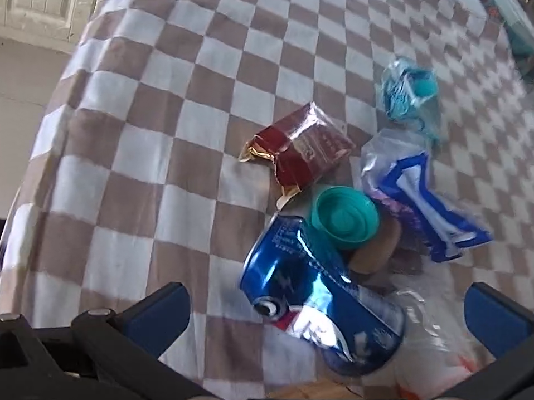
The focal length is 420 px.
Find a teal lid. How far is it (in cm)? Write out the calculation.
Pixel: (344, 211)
Edges: (320, 193), (370, 238)
Span in pixels = sqrt((370 - 320)^2 + (238 - 193)^2) = 67 px
Actual span: about 5.1 cm
Depth = focal length * actual span / span in pixels = 420 * 5.1 / 67 = 32.0 cm
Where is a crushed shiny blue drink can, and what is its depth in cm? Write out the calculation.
Pixel: (295, 279)
Edges: (254, 245), (393, 354)
Span in pixels = sqrt((393 - 254)^2 + (354 - 245)^2) = 177 px
Actual span: about 10.0 cm
Depth = focal length * actual span / span in pixels = 420 * 10.0 / 177 = 23.7 cm
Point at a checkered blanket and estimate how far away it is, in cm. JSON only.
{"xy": [242, 10], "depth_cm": 38.5}
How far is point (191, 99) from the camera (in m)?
0.301
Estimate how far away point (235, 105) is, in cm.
32.2
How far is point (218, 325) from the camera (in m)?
0.234
